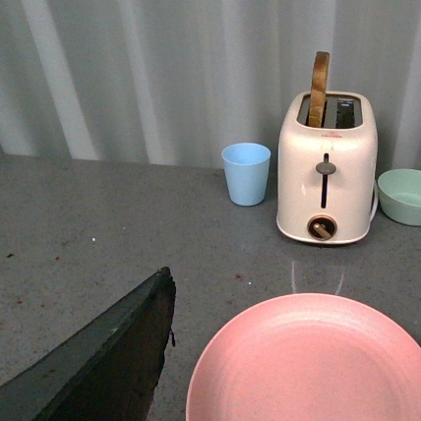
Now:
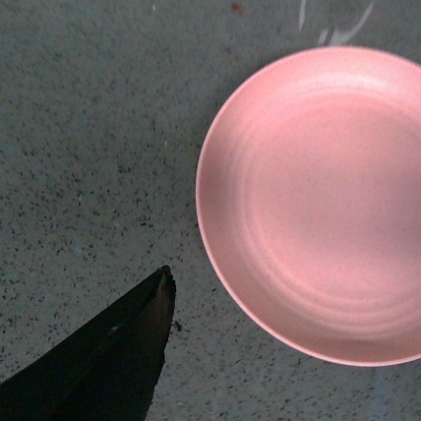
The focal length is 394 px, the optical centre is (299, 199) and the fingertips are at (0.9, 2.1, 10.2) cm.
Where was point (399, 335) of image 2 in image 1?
out of view
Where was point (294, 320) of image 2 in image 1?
out of view
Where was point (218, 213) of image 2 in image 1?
[204, 414]
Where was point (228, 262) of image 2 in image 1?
out of view
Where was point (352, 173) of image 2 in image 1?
[314, 383]
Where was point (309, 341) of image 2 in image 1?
out of view
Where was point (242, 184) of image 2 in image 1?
[226, 392]
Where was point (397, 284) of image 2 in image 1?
out of view
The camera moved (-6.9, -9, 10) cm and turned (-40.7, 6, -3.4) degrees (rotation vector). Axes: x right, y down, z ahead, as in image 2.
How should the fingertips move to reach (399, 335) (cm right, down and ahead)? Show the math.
Match in image 1: out of view, so can't triangulate
Depth ≈ 24.9 cm
Right of the camera = (x − centre x) × depth ÷ focal length = (399 − 299) × 24.9 ÷ 394 = 6.3 cm
Down from the camera = (y − centre y) × depth ÷ focal length = (335 − 199) × 24.9 ÷ 394 = 8.6 cm
From the fingertips = (right, down, depth) − fingertips = (6.3, 8.6, 24.9) − (0.9, 2.1, 10.2) = (5.4, 6.5, 14.7) cm
If I closed now, would that point be between the fingertips? no
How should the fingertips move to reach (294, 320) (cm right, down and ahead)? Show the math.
Match in image 1: out of view, so can't triangulate
Depth ≈ 24.6 cm
Right of the camera = (x − centre x) × depth ÷ focal length = (294 − 299) × 24.6 ÷ 394 = -0.3 cm
Down from the camera = (y − centre y) × depth ÷ focal length = (320 − 199) × 24.6 ÷ 394 = 7.6 cm
From the fingertips = (right, down, depth) − fingertips = (-0.3, 7.6, 24.6) − (0.9, 2.1, 10.2) = (-1.2, 5.5, 14.4) cm
If I closed now, would that point be between the fingertips? no
